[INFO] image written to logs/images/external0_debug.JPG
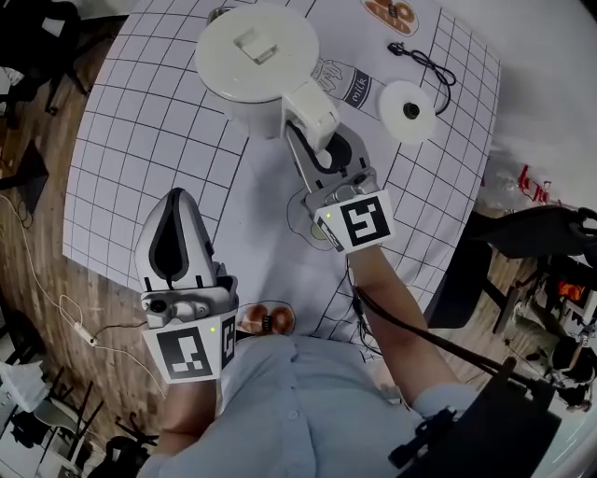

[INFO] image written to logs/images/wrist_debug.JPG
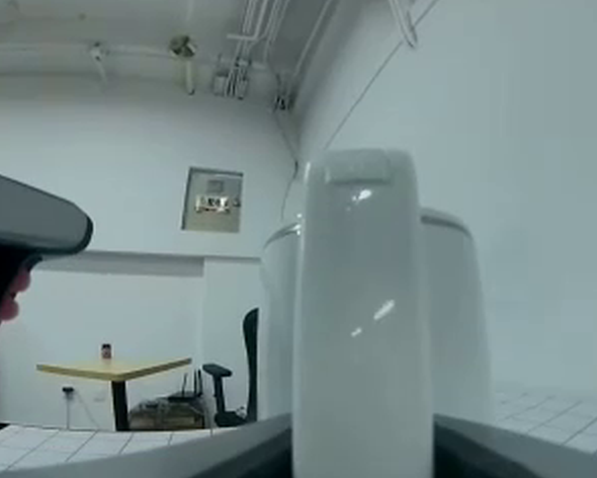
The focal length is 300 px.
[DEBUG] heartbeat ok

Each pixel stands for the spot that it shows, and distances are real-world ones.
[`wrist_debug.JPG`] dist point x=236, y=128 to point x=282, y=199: 60 centimetres
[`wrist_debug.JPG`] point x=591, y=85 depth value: 35 centimetres
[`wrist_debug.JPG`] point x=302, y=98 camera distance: 204 centimetres
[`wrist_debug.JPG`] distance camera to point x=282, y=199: 208 centimetres
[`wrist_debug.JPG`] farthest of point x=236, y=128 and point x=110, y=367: point x=236, y=128
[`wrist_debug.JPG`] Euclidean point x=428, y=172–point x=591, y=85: 48 centimetres
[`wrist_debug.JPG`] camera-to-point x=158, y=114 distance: 205 centimetres
